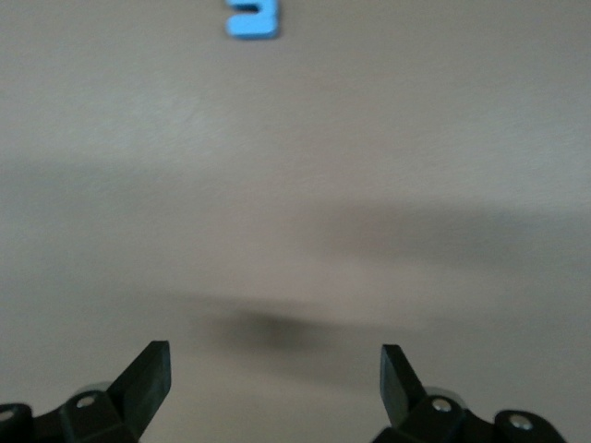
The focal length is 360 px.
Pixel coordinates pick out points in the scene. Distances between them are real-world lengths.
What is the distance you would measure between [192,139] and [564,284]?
219 millimetres

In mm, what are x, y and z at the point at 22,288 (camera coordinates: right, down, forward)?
(-165, 38, 212)

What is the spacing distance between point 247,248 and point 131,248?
68 mm

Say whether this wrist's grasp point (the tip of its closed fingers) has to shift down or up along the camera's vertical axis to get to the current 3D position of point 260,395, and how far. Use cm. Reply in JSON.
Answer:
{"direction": "down", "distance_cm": 4.0}

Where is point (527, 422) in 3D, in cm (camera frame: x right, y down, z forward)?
(6.0, 5.2, 9.3)

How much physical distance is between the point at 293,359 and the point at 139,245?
11.1 cm

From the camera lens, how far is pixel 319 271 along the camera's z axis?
201mm

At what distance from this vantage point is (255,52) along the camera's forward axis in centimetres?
18.7

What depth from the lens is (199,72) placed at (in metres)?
0.190

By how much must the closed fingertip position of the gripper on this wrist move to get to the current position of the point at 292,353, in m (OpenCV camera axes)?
(0.007, 0.012, 0.045)

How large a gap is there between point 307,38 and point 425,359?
0.189m

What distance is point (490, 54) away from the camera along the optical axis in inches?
7.13

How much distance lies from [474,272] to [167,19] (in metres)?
0.214

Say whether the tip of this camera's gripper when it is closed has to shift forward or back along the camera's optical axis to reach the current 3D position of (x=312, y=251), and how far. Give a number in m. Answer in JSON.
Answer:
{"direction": "forward", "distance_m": 0.036}

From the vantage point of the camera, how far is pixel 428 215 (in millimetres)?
194

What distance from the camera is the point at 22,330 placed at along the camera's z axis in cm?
21.6

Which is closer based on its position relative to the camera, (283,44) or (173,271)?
(283,44)

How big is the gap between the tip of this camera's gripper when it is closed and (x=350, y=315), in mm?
57

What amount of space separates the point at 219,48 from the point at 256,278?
12.6 cm

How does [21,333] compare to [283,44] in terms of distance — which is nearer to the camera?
[283,44]

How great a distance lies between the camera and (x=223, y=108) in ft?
0.628

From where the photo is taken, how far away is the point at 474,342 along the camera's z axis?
0.203 meters

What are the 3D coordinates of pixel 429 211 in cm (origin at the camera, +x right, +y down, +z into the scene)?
(7.1, -0.7, 19.4)

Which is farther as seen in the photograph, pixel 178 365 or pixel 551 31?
pixel 178 365

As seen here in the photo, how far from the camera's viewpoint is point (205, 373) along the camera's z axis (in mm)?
214
